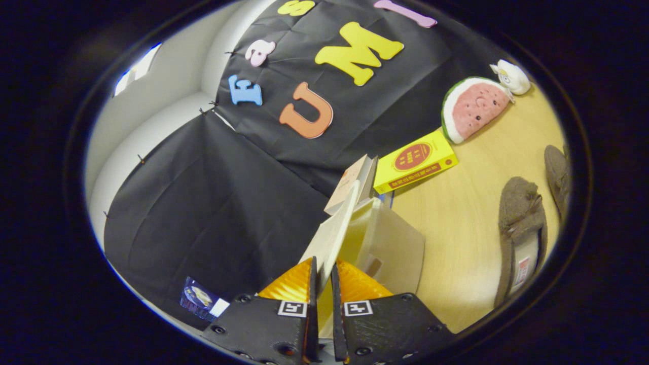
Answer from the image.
the spot at column 370, row 68 vs the white storage box at column 390, row 248, which is further away
a: the white storage box at column 390, row 248 b: the spot at column 370, row 68
-> b
Measure the straight-line distance from the white storage box at column 390, row 248 to the spot at column 322, row 65.
a: 89 centimetres b: 40 centimetres c: 60 centimetres d: 27 centimetres
-> a
How far are the yellow book at column 416, row 161 and the wooden table at column 466, row 213 from each other?
a: 24 centimetres b: 35 centimetres c: 52 centimetres
-> a
Answer this for the image: the wooden table at column 466, row 213 closer to the camera than the spot at column 257, row 211?
a: No b: Yes
-> b
between the spot at column 408, row 235 and the yellow book at column 416, row 161 which is further from camera
a: the spot at column 408, row 235 b: the yellow book at column 416, row 161
-> b
hey which is further back, the spot at column 322, row 65 or the spot at column 268, row 262
a: the spot at column 322, row 65 b: the spot at column 268, row 262
-> b
